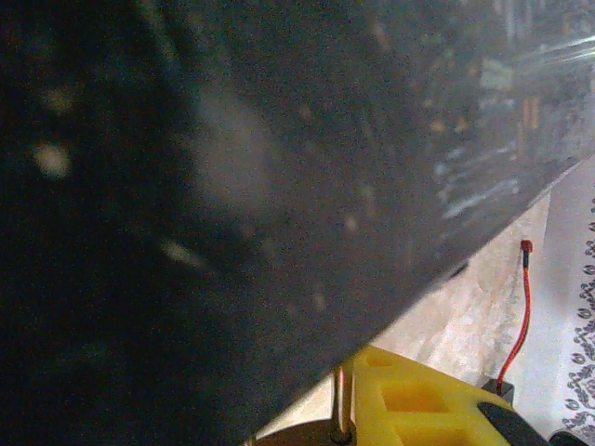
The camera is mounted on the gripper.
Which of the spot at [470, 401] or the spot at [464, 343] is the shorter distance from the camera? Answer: The spot at [470, 401]
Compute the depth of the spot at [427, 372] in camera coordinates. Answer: 74 mm
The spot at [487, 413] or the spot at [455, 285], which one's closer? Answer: The spot at [487, 413]
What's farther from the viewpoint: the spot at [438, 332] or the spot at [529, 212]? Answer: The spot at [529, 212]
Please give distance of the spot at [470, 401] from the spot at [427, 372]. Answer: 12 mm
